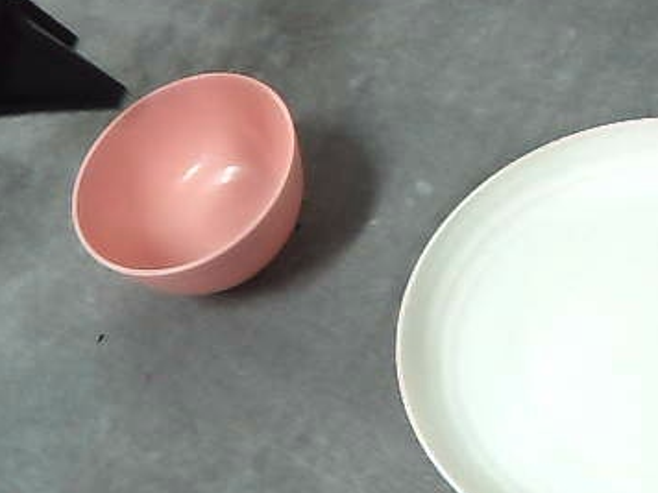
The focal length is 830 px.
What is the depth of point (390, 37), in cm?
47.7
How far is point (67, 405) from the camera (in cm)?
43.6
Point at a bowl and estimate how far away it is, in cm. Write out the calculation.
Position in the image: (191, 181)
Opposite edges: (76, 184), (302, 184)
Span in the image = 302 − 76 = 226 px
Physical span ≈ 11.8 cm
Depth = focal length × physical span / span in the image = 830 × 11.8 / 226 = 43.3 cm
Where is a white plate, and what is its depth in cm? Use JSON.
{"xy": [655, 324], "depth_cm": 35.0}
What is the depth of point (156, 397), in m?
0.421
